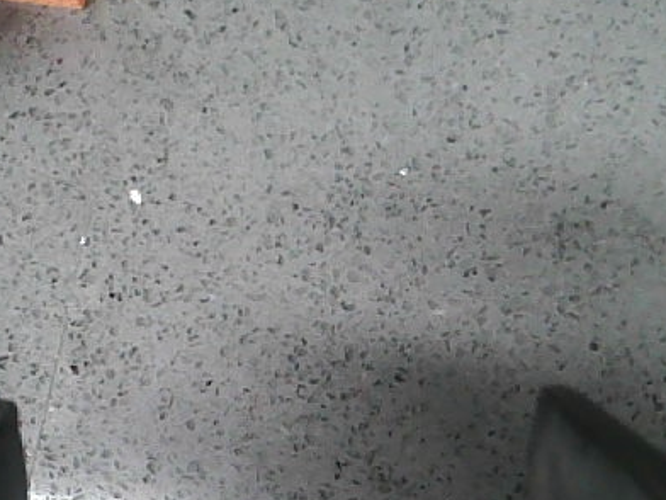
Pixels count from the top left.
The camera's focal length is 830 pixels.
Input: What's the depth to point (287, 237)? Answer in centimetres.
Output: 25.4
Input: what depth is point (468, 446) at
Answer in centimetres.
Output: 24.1
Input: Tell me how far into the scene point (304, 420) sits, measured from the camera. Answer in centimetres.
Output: 24.4
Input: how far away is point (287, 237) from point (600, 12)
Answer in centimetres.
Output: 11.9
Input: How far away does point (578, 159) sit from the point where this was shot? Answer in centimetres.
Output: 25.6
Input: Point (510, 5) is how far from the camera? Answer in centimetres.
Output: 26.6
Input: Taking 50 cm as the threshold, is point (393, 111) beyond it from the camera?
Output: Nope.
